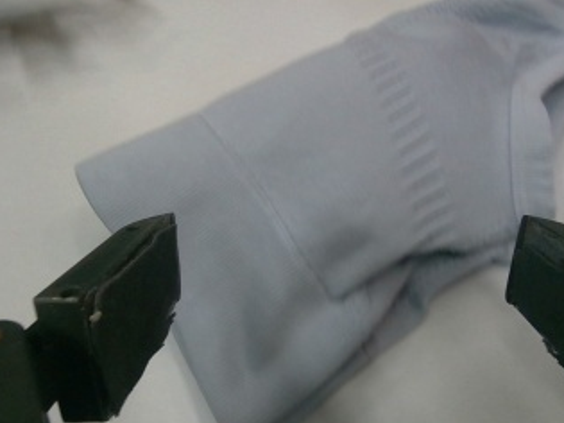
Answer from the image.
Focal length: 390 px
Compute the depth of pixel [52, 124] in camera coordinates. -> 28.3 centimetres.
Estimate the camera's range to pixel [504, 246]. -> 16.2 centimetres.
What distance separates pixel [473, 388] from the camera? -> 13.7 centimetres.
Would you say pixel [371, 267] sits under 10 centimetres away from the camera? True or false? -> False.
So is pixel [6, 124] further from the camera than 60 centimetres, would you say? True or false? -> False.
